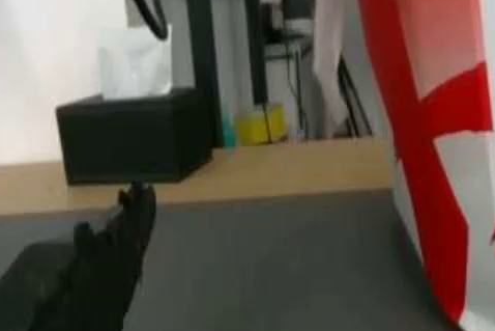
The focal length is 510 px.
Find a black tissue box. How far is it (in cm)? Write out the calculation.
Position in the image: (154, 140)
Opposite edges: (61, 145), (209, 132)
Size in the image = sqrt((209 - 61)^2 + (145 - 132)^2) = 149 px
Actual size: about 22.9 cm
Depth = focal length * actual size / size in the image = 510 * 22.9 / 149 = 78.4 cm
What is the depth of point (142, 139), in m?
0.765
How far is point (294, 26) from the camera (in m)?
2.351
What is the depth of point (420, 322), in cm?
40.8
